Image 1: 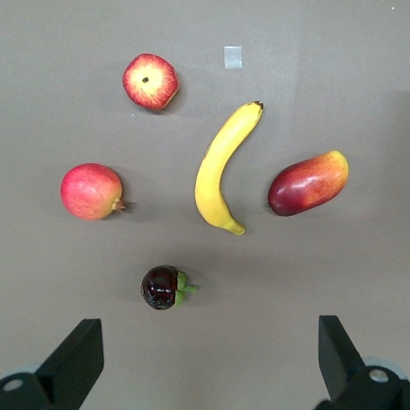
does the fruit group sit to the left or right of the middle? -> left
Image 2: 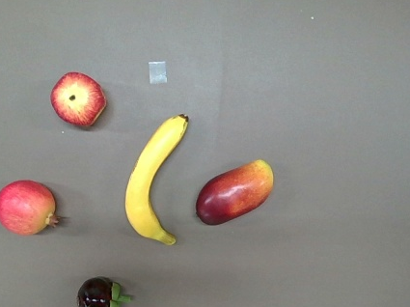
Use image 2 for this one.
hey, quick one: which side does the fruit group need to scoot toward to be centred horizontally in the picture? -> right
